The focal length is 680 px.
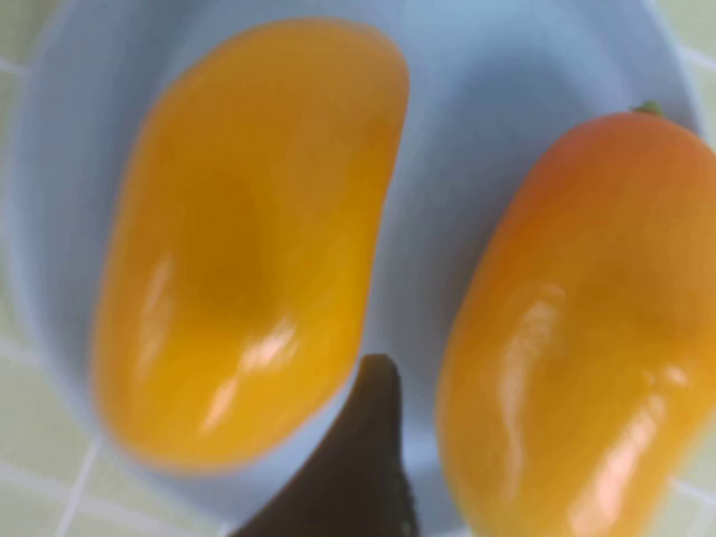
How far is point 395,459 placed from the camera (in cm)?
9.5

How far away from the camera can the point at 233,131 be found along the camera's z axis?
0.467 feet

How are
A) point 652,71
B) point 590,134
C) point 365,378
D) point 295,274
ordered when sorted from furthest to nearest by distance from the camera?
point 652,71 → point 590,134 → point 295,274 → point 365,378

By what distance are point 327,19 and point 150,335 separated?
100 mm

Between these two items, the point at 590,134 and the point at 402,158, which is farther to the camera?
the point at 402,158

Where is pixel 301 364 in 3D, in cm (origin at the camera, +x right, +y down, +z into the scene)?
(-1.2, 1.8, 14.6)

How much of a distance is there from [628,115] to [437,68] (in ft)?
0.201

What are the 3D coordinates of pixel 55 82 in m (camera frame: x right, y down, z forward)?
(-0.080, -0.054, 0.183)

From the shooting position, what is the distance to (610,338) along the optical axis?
0.149 m

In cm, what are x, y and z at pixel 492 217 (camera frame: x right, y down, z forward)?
(4.3, -2.1, 21.4)

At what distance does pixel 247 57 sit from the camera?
0.151 m

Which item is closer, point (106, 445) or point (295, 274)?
point (295, 274)

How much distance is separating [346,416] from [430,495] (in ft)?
0.430

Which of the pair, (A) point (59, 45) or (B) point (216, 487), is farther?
(B) point (216, 487)

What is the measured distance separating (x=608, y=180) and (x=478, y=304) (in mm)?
41

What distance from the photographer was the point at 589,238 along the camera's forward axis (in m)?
0.153

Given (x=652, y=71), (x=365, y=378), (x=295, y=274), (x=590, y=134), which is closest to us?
(x=365, y=378)

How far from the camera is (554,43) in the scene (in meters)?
0.198

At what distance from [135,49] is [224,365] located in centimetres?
9.6

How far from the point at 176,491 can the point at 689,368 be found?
0.150 meters

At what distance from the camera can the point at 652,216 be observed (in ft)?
0.494

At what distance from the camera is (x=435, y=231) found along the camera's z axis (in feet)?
0.710

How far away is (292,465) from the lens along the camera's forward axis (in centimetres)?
21.9
